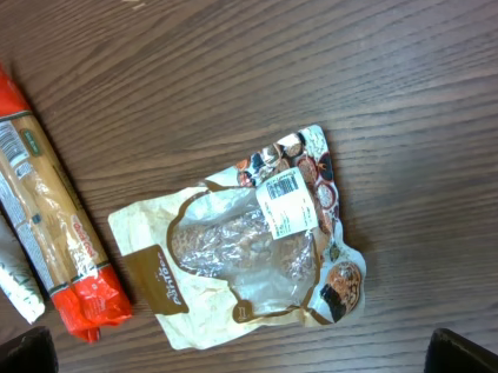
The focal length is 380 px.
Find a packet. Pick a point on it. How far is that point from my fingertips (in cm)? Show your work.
Where the fingertips would meet: at (237, 349), depth ~ 9.5 cm
Packet: at (240, 261), depth ~ 32.3 cm
Forward = object depth - fingertip depth = 32.3 - 9.5 = 22.8 cm
Right of the fingertips ~ 0.2 cm
Down from the fingertips ~ 1.0 cm
Straight-line distance = sqrt(forward**2 + right**2 + down**2) = sqrt(22.8**2 + 0.2**2 + 1.0**2) = 22.8 cm
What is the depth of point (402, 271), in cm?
30.2
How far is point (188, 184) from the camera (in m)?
0.360
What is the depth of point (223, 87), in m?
0.333
